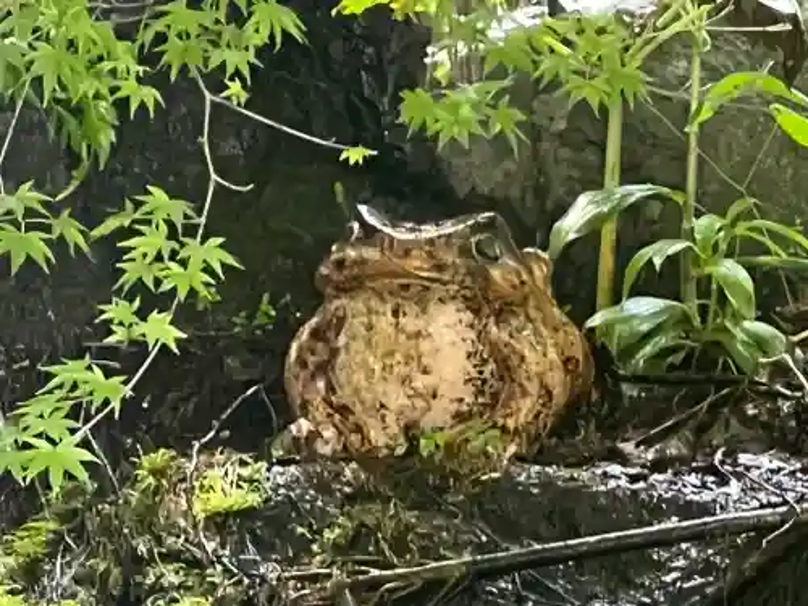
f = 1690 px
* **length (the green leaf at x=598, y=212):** 0.4ft
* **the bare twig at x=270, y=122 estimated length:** 0.6ft
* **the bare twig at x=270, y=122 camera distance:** 5.3ft
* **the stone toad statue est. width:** 0.9ft
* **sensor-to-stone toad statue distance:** 5.0ft
